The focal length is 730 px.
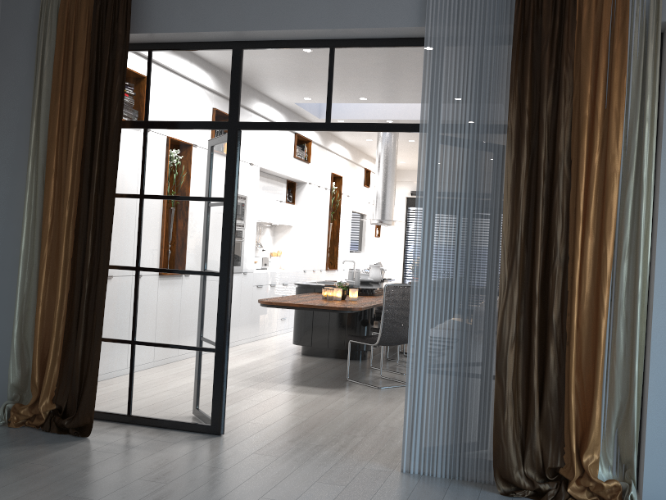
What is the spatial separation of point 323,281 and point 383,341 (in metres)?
2.83

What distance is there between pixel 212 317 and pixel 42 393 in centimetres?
122

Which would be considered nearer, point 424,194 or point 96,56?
point 424,194

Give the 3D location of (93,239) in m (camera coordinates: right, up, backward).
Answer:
(-1.59, 0.07, -4.92)

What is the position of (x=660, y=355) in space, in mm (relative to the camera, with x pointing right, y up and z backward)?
(1835, -590, -3993)

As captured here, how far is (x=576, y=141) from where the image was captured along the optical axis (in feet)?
13.4

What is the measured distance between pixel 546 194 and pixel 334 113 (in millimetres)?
1514

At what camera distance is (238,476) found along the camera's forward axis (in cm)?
413

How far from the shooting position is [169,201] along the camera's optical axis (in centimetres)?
515

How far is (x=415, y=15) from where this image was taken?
14.6 feet

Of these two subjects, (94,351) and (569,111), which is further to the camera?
(94,351)

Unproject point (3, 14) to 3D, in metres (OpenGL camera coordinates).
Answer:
(-2.36, 1.69, -5.32)

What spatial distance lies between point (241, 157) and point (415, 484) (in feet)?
19.8

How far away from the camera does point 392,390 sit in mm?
6949

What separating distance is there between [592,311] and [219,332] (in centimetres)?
246

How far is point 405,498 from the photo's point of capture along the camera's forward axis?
153 inches

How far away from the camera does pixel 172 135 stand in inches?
203

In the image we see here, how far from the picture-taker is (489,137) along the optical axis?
4.23m

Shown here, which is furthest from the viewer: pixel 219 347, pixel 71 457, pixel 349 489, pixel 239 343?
pixel 239 343

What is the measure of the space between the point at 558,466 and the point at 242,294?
618 centimetres

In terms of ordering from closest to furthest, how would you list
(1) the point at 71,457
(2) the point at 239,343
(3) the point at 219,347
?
(1) the point at 71,457
(3) the point at 219,347
(2) the point at 239,343

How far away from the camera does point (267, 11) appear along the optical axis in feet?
15.5

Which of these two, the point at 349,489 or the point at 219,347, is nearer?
the point at 349,489
